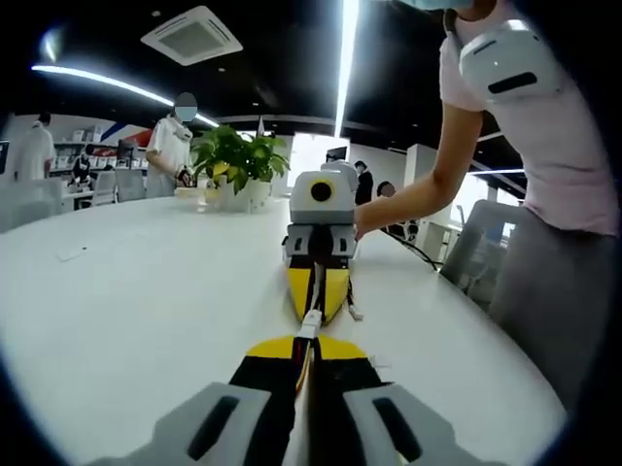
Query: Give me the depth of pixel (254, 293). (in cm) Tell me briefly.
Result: Its depth is about 19.3 cm.
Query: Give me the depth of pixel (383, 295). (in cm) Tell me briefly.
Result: Its depth is about 22.5 cm.
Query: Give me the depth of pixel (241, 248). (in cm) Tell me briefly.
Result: Its depth is about 32.2 cm.
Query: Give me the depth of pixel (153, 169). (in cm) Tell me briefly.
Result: Its depth is about 101.2 cm.
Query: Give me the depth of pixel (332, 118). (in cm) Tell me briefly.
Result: Its depth is about 419.4 cm.
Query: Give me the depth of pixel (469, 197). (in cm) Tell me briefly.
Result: Its depth is about 409.4 cm.
